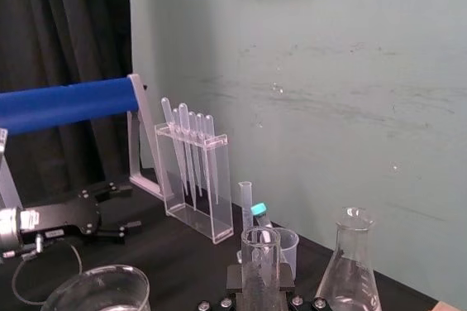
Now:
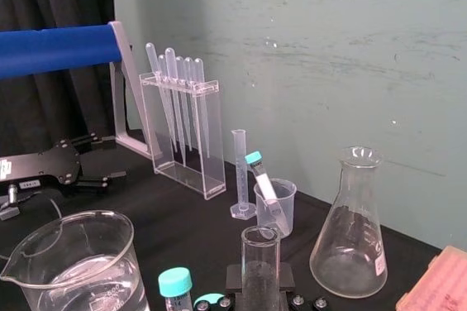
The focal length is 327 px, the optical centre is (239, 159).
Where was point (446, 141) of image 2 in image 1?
[445, 187]
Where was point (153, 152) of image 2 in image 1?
[165, 193]
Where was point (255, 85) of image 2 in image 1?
[263, 127]
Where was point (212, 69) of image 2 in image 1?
[222, 110]
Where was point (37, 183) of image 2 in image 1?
[61, 232]
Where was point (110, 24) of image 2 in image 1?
[129, 77]
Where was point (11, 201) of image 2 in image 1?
[38, 250]
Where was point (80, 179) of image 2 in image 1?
[100, 229]
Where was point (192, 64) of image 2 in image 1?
[204, 120]
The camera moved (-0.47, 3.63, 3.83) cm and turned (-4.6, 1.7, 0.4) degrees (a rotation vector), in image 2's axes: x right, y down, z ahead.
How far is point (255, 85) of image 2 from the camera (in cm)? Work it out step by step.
Match in image 1: (263, 127)
Lens distortion: small
Corrected for the turn = (263, 127) rotated by (4.6, -1.7, -0.4) degrees = (253, 100)
Shift in y = 100 − 85 = 15 px
Pixels from centre = 100 − 159 = -59 px
Depth = (focal length × move down − pixels from centre × move ahead) / shift = (327 × 3.63 − (-59) × 3.83) / 15 = (1187.01 − (-225.97)) / 15 = 1412.98 / 15 = 94.2 cm
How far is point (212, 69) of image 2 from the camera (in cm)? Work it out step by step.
Match in image 1: (222, 110)
Lens distortion: small
Corrected for the turn = (222, 110) rotated by (4.6, -1.7, -0.4) degrees = (211, 83)
Shift in y = 83 − 69 = 14 px
Pixels from centre = 83 − 159 = -76 px
Depth = (focal length × move down − pixels from centre × move ahead) / shift = (327 × 3.63 − (-76) × 3.83) / 14 = (1187.01 − (-291.08)) / 14 = 1478.09 / 14 = 105.6 cm
